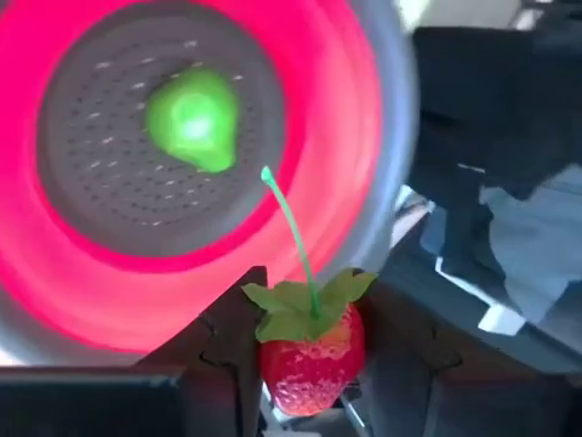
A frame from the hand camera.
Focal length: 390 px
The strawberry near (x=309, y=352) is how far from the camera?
I'd say 8.1 centimeters.

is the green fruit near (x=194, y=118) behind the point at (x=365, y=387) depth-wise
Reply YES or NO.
YES

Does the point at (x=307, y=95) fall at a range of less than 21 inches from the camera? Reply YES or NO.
YES

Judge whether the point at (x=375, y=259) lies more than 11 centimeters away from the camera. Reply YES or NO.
YES

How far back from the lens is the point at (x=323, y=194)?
23.0 centimeters, roughly.

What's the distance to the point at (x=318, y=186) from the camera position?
About 23.1 centimeters.

